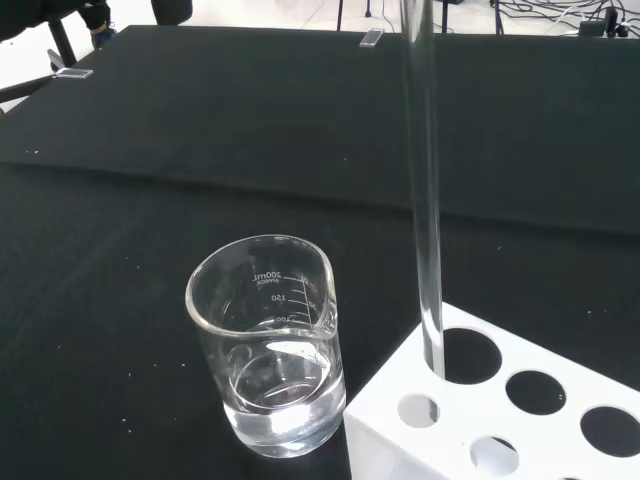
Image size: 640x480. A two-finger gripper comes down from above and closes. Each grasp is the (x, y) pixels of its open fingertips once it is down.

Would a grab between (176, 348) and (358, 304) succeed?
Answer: Yes

